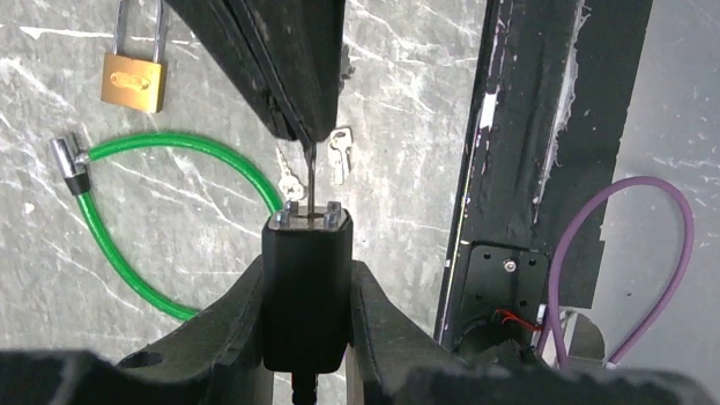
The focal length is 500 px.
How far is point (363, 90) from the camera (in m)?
0.45
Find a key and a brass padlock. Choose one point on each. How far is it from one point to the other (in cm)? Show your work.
Key: at (336, 155), depth ≈ 46.1 cm
Brass padlock: at (132, 85), depth ≈ 46.0 cm
Difference in the image plane ≈ 20.0 cm
Depth difference = 46.1 − 46.0 = 0.1 cm
Distance = √(difference in the image plane² + depth difference²) = √(20.0² + 0.1²) = 20.0 cm
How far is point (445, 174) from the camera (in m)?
0.45
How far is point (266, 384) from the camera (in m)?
0.12
